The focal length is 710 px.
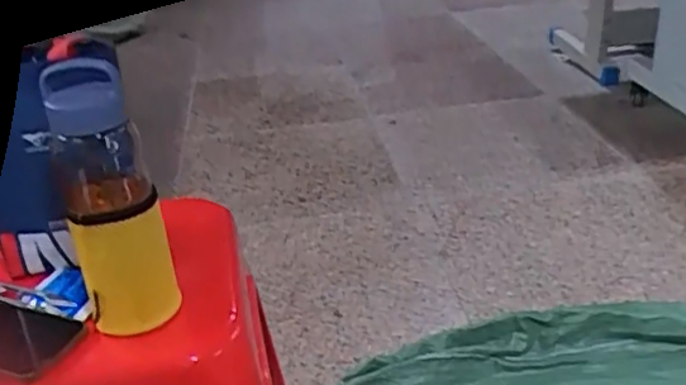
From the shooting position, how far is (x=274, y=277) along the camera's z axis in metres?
1.414

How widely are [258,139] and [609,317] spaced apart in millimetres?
999

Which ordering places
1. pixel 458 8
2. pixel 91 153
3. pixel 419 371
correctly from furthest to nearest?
pixel 458 8, pixel 419 371, pixel 91 153

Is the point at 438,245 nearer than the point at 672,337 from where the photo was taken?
No

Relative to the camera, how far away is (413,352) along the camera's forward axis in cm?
113.1

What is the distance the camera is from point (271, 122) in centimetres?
189.9

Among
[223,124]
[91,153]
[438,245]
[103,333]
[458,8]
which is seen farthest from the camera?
[458,8]

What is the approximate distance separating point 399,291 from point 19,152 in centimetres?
87.0

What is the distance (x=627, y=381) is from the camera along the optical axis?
1.130 metres

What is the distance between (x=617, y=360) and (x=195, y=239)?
2.584 ft

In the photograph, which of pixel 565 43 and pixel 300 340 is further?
pixel 565 43

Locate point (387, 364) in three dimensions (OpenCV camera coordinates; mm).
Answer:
(72, 274, 1130)

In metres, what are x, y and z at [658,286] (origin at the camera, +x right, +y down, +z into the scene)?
(0.599, 0.179, 1.343)

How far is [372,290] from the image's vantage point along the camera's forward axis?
1358 millimetres

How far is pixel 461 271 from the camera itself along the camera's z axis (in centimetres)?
139.1

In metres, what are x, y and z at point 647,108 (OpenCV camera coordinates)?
(0.871, -0.241, 2.027)

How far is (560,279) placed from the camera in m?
1.377

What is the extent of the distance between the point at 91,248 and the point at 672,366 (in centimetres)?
98.2

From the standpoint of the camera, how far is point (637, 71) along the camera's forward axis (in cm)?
215.7

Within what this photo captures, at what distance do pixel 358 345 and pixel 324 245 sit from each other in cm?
30.9

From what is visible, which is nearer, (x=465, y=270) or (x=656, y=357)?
(x=656, y=357)

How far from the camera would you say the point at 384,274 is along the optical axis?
1.431m

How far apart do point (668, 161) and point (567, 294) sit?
53.9 centimetres
